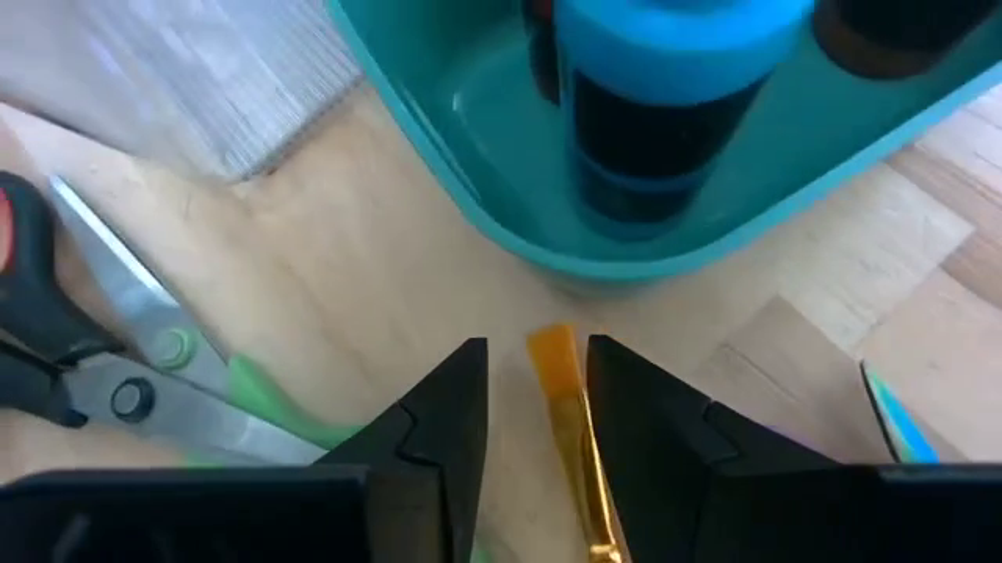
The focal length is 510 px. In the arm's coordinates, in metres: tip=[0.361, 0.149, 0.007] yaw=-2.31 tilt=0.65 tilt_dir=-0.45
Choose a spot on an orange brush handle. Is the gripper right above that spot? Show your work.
Orange brush handle: at (556, 376)
Spot straight below the gripper: (555, 370)
Offset right in the image: about 0.001 m
Offset up in the image: about -0.001 m
Image right, in the arm's axes = (cos(yaw), sin(yaw)) = (cos(-2.31), sin(-2.31)) = (-0.674, -0.739)
Image up, in the arm's axes = (-sin(yaw), cos(yaw)) = (0.739, -0.674)
Move = offset right * image right + offset up * image up = 0.001 * (-0.674, -0.739) + (-0.001) * (0.739, -0.674) = (-0.001, 0.000) m
Target = tip + move = (0.361, 0.149) + (-0.001, 0.000) = (0.360, 0.149) m
Distance to move = sqrt((-0.001)^2 + 0.000^2) = 0.001 m
Lined up (within 0.02 m)? 0.001 < 0.02, so yes
